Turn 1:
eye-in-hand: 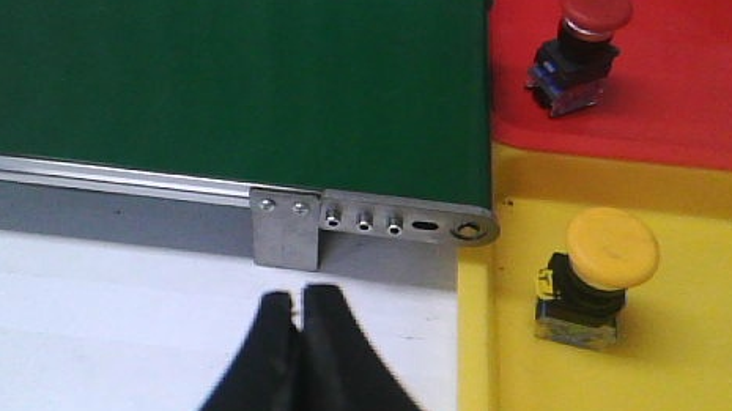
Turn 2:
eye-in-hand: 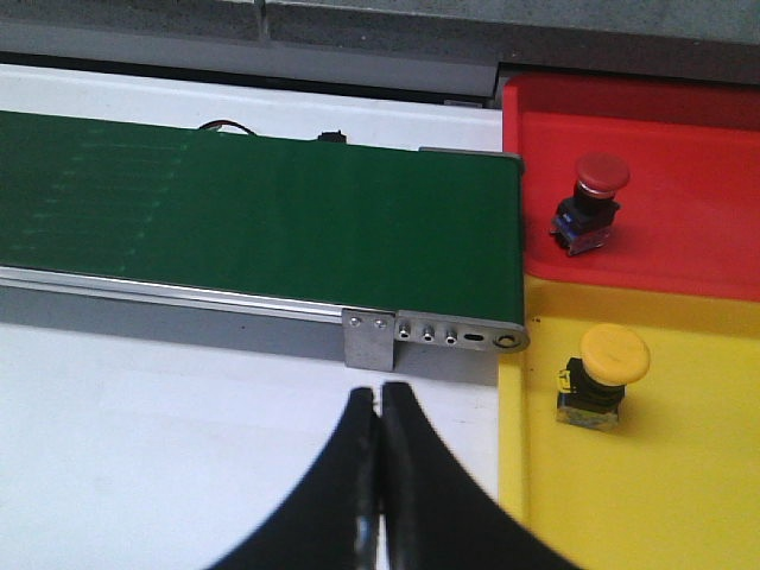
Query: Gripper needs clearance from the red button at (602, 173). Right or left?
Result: Left.
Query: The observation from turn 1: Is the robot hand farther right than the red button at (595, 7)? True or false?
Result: False.
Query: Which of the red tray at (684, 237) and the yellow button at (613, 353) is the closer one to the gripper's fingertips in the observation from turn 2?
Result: The yellow button.
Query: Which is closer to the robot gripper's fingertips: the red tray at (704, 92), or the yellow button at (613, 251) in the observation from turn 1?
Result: The yellow button.
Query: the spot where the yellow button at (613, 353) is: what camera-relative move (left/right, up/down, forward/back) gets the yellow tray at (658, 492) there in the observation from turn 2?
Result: Left by 36 mm, up by 86 mm, back by 25 mm.
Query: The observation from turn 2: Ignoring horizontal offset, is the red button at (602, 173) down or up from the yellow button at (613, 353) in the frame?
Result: Up.
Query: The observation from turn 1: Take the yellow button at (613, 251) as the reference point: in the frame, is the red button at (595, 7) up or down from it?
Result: Up.
